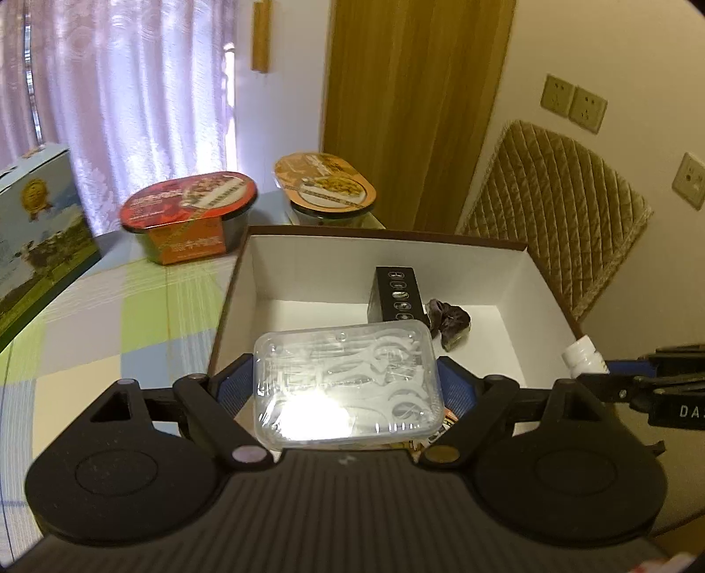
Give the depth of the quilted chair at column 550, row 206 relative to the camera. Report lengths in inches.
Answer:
24.9 inches
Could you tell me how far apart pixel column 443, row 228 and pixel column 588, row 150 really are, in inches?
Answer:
20.6 inches
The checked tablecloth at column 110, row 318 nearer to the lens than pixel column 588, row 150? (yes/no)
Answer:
Yes
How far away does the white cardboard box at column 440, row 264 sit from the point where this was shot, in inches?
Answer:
14.9 inches
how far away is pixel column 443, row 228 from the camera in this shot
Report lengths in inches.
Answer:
38.7 inches
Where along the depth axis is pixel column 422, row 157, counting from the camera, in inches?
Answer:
29.1 inches
